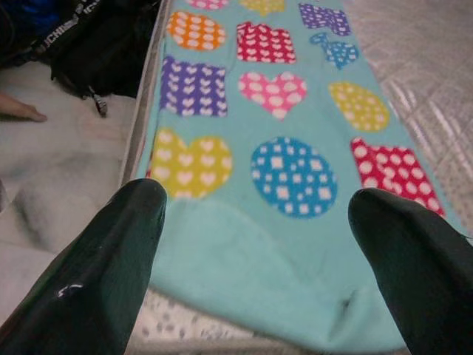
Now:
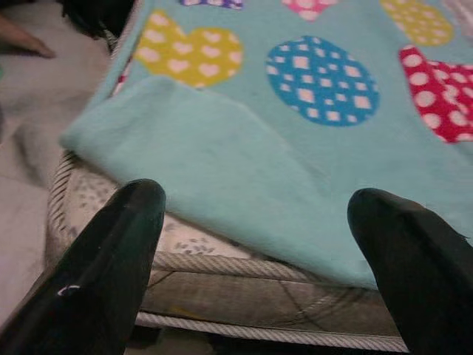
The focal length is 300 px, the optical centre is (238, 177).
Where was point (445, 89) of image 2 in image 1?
[384, 174]
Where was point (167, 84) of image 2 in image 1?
[179, 199]
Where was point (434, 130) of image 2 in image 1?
hidden
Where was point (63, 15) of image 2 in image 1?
[52, 78]
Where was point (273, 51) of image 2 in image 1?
[255, 154]
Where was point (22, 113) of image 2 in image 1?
[19, 178]
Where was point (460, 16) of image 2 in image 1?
[396, 96]
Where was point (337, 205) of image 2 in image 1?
[311, 289]
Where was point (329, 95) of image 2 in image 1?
[300, 190]
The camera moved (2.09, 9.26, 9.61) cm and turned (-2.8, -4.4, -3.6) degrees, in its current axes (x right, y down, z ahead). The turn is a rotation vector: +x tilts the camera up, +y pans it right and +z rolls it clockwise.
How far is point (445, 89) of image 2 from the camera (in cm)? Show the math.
Match in image 1: (384, 174)
Lens distortion: small
With the camera's turn undone = (384, 174) rotated by (2.8, 4.4, 3.6) degrees = (414, 169)
Shift in y = 169 - 89 = 80 px
Pixels from centre = 169 - 177 = -8 px
Depth = (focal length * move down - pixels from centre * move ahead) / shift = (300 * 9.26 - (-8) * 9.61) / 80 = (2778 - (-76.88)) / 80 = 2854.88 / 80 = 35.7 cm
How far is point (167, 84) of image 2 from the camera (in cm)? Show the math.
Match in image 1: (179, 199)
Lens distortion: small
With the camera's turn undone = (179, 199) rotated by (2.8, 4.4, 3.6) degrees = (202, 181)
Shift in y = 181 - 84 = 97 px
Pixels from centre = 181 - 177 = 4 px
Depth = (focal length * move down - pixels from centre * move ahead) / shift = (300 * 9.26 - 4 * 9.61) / 97 = (2778 - 38.44) / 97 = 2739.56 / 97 = 28.2 cm
